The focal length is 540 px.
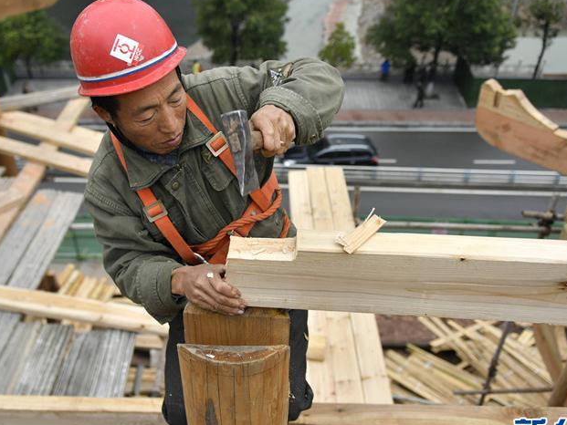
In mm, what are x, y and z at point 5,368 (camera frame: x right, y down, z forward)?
(-2764, 1555, 5205)

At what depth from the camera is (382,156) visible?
22.6 metres

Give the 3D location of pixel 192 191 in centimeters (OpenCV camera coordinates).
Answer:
(-44, -10, 258)

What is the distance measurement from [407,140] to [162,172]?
22.2 m

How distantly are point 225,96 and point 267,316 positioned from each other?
3.99ft

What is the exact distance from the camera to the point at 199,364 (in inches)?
83.8

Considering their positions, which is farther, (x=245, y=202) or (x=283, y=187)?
(x=283, y=187)

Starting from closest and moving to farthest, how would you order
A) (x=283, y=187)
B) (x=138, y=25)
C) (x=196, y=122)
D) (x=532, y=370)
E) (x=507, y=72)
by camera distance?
(x=138, y=25)
(x=196, y=122)
(x=532, y=370)
(x=283, y=187)
(x=507, y=72)

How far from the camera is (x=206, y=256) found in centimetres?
266

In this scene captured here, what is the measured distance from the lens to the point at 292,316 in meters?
2.91

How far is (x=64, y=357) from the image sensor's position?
5.45 metres

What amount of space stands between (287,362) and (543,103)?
2045 centimetres

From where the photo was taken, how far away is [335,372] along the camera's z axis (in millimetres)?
4647

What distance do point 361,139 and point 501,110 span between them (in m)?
14.7

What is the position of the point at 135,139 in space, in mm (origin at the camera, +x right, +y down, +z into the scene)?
(-657, -326, 2378)

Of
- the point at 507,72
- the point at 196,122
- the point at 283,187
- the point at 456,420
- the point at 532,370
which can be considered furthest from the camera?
the point at 507,72

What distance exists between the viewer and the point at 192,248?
262 centimetres

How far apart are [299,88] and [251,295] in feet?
3.19

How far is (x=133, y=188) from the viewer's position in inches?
96.3

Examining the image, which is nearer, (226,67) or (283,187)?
(226,67)

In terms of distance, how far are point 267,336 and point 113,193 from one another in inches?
40.3

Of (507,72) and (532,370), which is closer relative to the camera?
(532,370)

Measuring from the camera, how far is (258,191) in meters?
2.54
